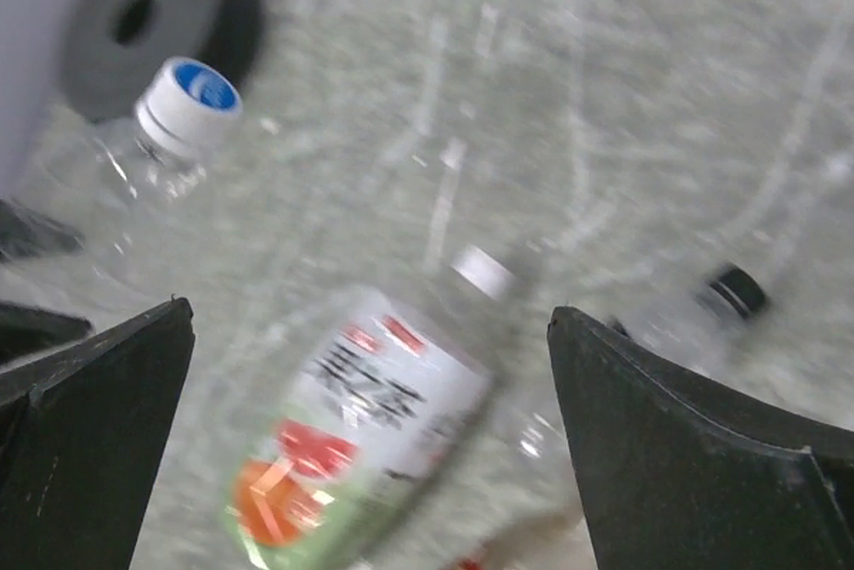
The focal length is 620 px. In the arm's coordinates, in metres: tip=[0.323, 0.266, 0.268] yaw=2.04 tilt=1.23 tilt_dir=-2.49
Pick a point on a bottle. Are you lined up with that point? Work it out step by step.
Bottle: pixel (540, 553)
Where the gripper would land if lowered vertically: (576, 389)
Offset right in the picture ≈ -0.021 m
Offset up in the picture ≈ -0.088 m
Picture right, in the arm's axes = (cos(yaw), sin(yaw)) = (cos(2.04), sin(2.04)) = (-0.452, 0.892)
Picture up, in the arm's axes = (-sin(yaw), cos(yaw)) = (-0.892, -0.452)
Move = offset right × picture right + offset up × picture up = -0.021 × (-0.452, 0.892) + (-0.088) × (-0.892, -0.452) = (0.088, 0.021) m
Goal = tip + move = (0.323, 0.266) + (0.088, 0.021) = (0.411, 0.287) m
Length of the move = √(0.088² + 0.021²) = 0.090 m
Lined up (within 0.02 m)? 0.090 ≥ 0.02, so no
